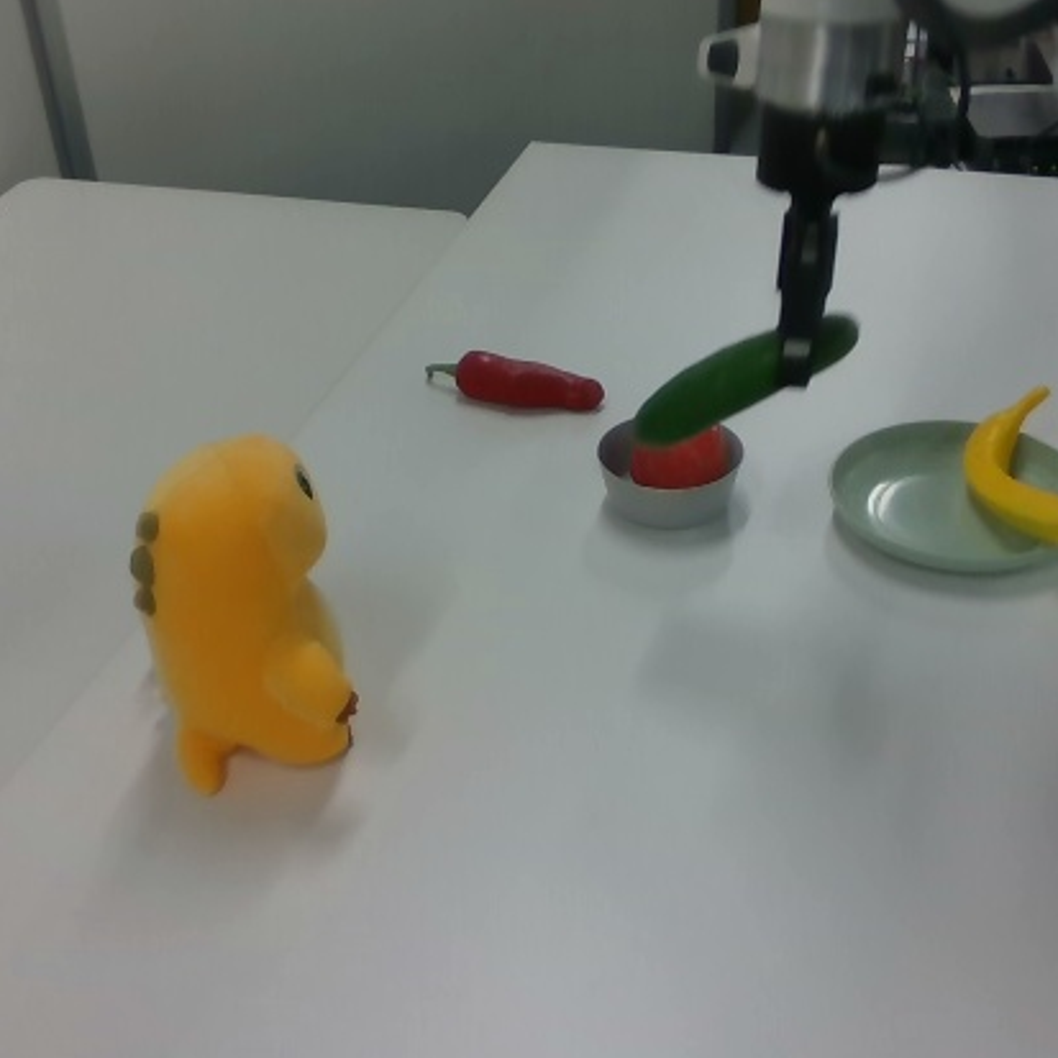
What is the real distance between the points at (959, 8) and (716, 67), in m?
0.215
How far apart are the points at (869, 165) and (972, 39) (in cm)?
14.3
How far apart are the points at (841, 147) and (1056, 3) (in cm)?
16.6
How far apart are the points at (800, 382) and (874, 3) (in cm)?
23.8
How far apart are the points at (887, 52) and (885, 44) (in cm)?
0.6
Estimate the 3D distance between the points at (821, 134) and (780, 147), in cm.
3.1
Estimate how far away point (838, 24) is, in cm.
90.5
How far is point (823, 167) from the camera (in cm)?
94.4
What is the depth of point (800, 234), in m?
0.962
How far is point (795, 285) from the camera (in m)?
0.956
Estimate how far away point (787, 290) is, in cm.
96.0
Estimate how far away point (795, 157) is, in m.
0.947
